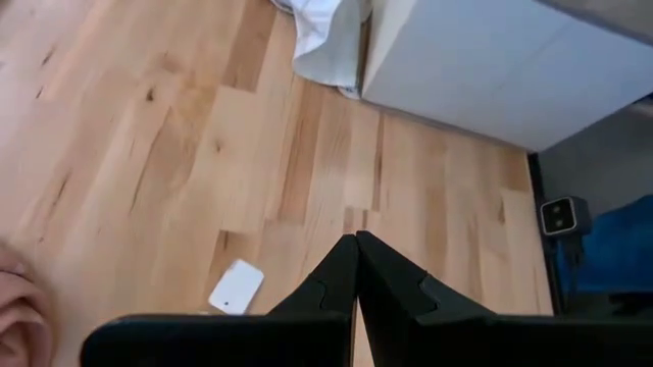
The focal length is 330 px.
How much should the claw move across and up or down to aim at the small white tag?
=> 10.3 centimeters left and 14.9 centimeters down
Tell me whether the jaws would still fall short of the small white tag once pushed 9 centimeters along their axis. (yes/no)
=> yes
